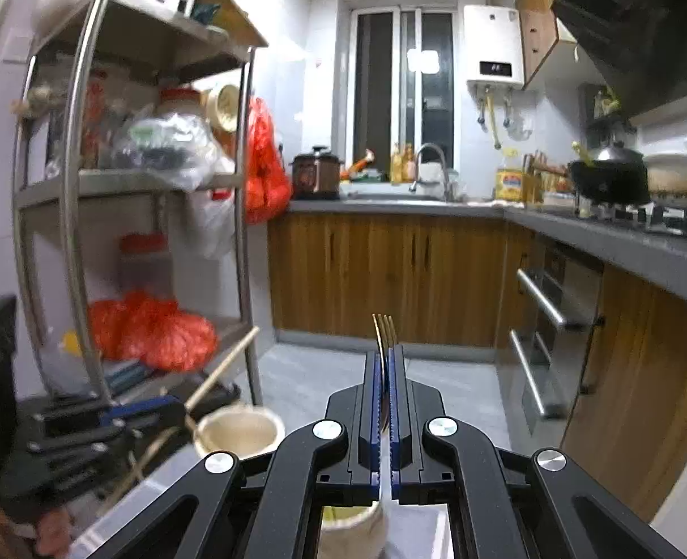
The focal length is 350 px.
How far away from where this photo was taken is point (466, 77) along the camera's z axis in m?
1.669

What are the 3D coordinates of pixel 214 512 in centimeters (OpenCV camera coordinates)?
(-2.8, 4.7, 5.6)

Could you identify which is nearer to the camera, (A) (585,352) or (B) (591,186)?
(A) (585,352)

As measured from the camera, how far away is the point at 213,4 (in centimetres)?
63.9

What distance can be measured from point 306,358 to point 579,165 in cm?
150.6

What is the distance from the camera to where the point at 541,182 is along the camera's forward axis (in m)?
1.613

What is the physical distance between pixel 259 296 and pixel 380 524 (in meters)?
1.634

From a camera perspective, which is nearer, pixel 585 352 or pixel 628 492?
pixel 628 492

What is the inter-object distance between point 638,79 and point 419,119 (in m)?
1.494

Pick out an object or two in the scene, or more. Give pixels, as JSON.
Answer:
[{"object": "metal shelf rack", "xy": [68, 183]}, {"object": "gold fork", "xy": [384, 334]}]

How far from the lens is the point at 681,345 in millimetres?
231

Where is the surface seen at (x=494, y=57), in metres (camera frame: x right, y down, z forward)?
(0.832, -1.293, 1.583)

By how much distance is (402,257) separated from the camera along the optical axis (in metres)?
1.628

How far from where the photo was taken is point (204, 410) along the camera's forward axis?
92.9 cm

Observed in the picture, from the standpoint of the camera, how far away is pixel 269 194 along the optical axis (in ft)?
4.993

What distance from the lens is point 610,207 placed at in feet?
2.780

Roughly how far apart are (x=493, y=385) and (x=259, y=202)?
1.335m
